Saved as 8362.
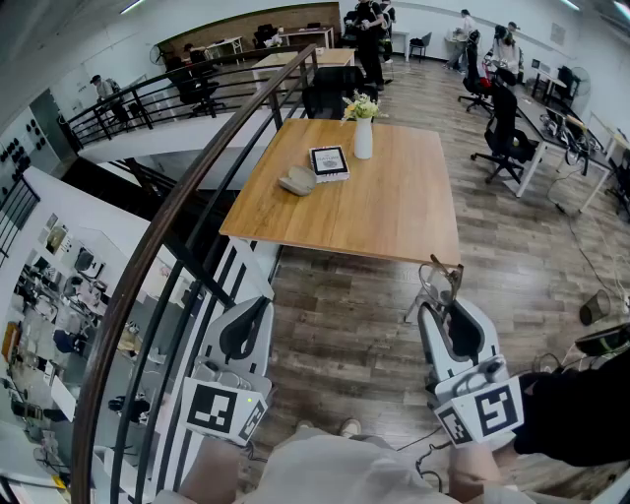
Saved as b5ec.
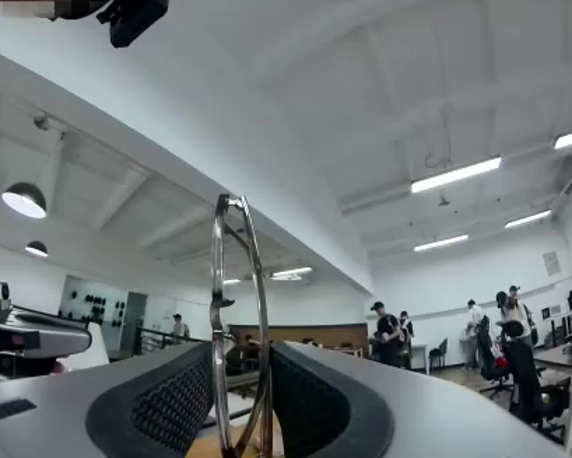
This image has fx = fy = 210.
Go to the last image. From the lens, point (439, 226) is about 14.7 ft away.
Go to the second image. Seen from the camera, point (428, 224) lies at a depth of 14.7 ft.
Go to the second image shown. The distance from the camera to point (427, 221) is 14.5 ft.
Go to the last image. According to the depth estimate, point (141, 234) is 15.6 ft from the camera.
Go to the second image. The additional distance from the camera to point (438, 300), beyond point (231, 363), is 3.9 ft.
